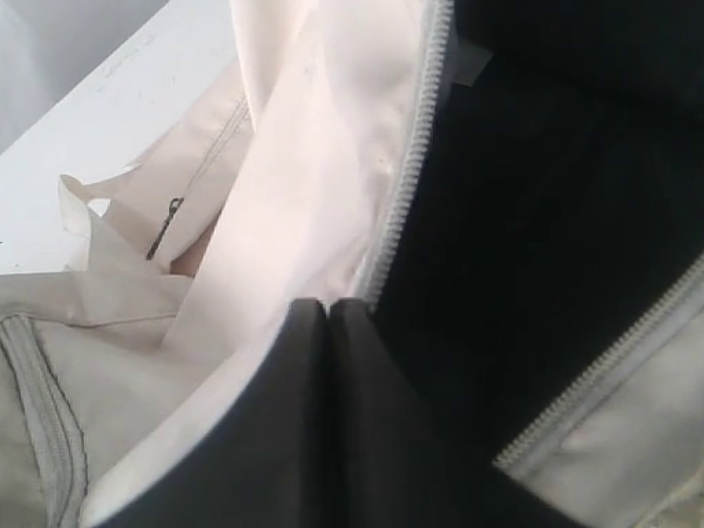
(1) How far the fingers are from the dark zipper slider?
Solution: ~284 mm
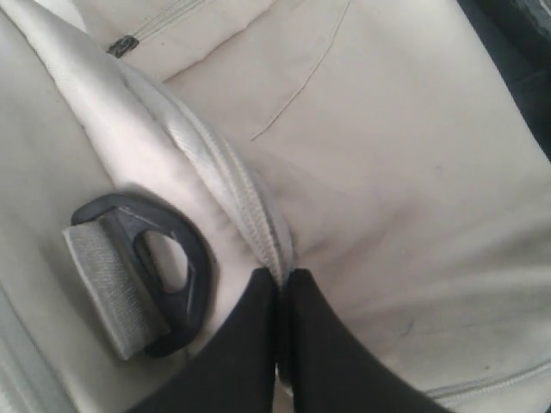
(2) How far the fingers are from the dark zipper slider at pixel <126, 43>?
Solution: ~234 mm
